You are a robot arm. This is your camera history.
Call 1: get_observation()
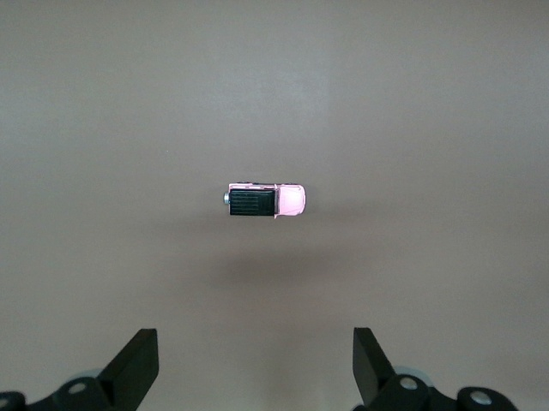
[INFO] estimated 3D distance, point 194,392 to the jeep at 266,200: 41.4 cm.
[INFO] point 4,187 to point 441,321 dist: 81.2 cm.
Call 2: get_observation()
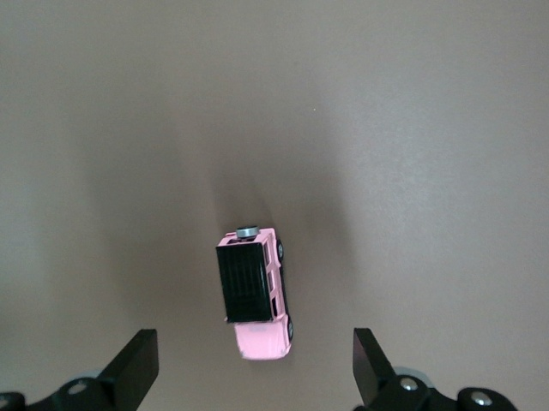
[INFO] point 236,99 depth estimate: 32.8 cm.
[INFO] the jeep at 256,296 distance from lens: 28.7 cm.
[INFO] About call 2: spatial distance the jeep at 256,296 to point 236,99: 19.0 cm.
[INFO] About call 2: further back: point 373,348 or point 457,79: Point 457,79.
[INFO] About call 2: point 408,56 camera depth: 29.1 cm.
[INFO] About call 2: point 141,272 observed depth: 37.0 cm.
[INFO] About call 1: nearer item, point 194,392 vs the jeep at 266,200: The jeep at 266,200.
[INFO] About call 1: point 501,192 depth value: 57.1 cm.
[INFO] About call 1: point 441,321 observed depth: 61.5 cm.
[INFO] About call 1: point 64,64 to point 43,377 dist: 57.3 cm.
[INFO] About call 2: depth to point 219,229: 34.6 cm.
